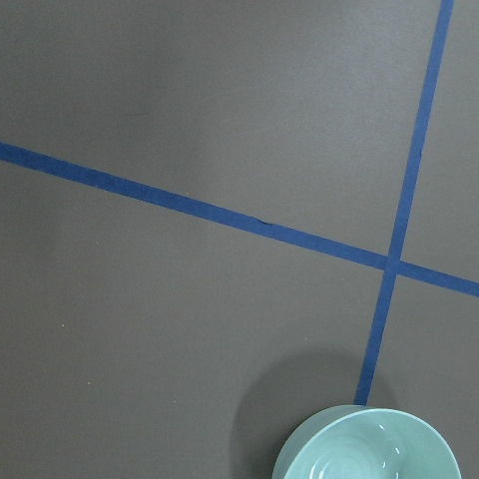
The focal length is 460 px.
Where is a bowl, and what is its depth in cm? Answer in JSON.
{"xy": [346, 441], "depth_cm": 30.4}
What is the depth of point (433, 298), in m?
0.329
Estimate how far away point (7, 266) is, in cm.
26.6
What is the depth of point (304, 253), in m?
0.308
